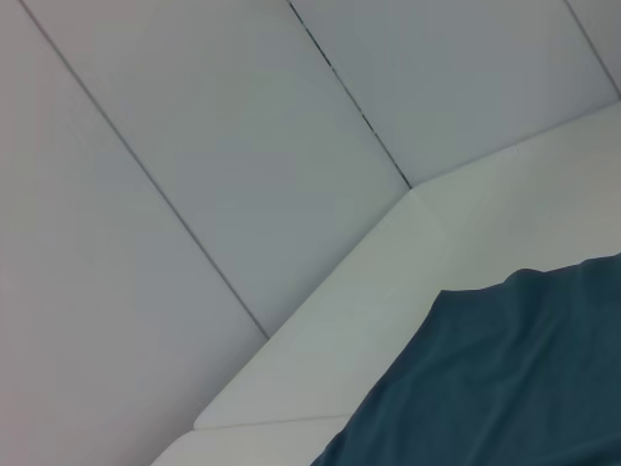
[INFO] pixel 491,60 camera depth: 1.073 metres.
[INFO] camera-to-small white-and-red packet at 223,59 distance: No small white-and-red packet visible.
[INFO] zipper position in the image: Not visible.
